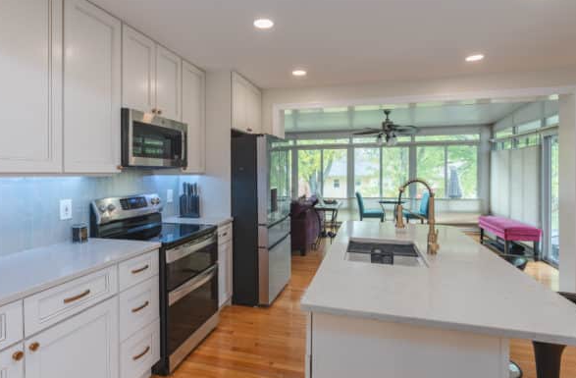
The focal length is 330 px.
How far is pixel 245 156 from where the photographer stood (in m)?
3.25

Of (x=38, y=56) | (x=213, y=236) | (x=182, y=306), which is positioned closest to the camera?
(x=38, y=56)

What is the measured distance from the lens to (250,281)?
3344 mm

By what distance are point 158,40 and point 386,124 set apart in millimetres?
4045

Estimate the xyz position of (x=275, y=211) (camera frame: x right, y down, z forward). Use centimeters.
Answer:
(-14, 23, 348)

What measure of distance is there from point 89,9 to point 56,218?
1.31 metres

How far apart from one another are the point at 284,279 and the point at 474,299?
2.76m

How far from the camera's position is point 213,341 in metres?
2.66

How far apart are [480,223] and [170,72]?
618cm

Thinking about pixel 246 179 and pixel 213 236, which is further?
pixel 246 179

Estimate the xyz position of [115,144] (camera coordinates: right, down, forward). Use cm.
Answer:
(-116, -30, 212)

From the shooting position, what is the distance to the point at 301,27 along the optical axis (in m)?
2.33

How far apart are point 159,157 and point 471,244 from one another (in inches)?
91.2

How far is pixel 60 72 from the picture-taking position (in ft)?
5.59

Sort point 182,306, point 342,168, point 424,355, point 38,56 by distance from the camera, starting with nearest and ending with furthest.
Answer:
point 424,355, point 38,56, point 182,306, point 342,168

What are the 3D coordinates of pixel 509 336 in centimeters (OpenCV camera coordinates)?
(68, 45, 107)

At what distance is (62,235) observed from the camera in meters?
2.05

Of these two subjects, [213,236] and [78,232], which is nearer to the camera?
[78,232]

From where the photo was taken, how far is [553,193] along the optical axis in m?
5.22

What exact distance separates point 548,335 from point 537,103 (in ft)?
18.6

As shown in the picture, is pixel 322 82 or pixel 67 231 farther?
pixel 322 82

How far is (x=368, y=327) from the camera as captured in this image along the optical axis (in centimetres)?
125

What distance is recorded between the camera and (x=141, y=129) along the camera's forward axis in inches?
91.3
